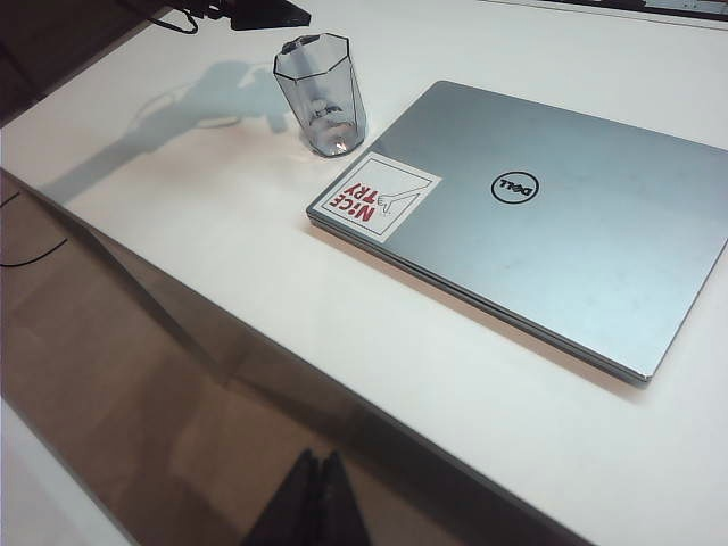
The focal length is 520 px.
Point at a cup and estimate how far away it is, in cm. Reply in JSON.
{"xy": [322, 91], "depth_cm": 49.5}
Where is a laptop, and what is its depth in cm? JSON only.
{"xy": [546, 216], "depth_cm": 42.8}
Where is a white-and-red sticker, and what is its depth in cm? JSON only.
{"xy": [373, 196], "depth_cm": 48.9}
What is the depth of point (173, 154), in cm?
64.5
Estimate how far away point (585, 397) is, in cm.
35.1
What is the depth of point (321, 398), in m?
1.280
